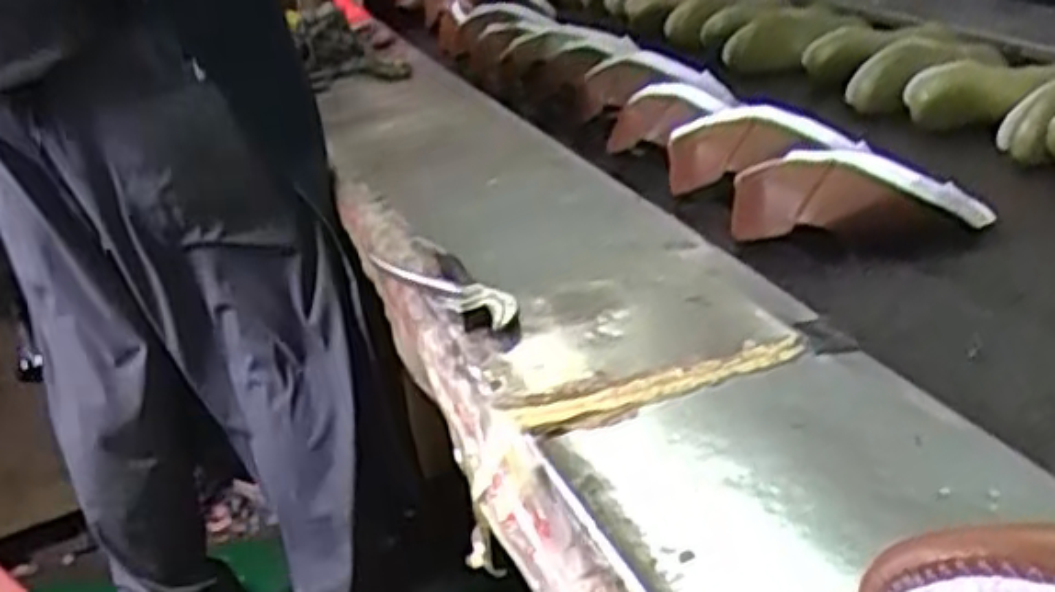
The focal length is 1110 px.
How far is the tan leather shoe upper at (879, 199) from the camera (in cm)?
90.7
